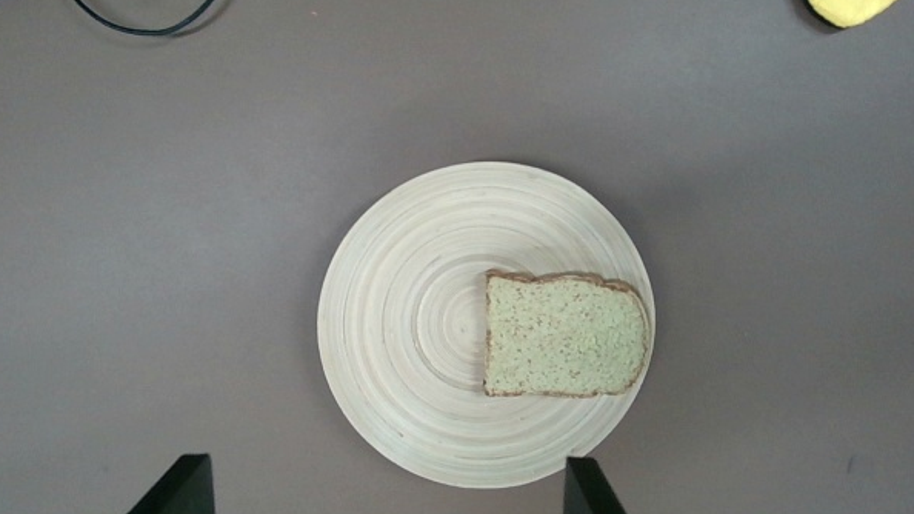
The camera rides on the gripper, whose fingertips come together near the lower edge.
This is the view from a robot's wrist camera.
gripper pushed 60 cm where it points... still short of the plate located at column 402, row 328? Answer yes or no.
no
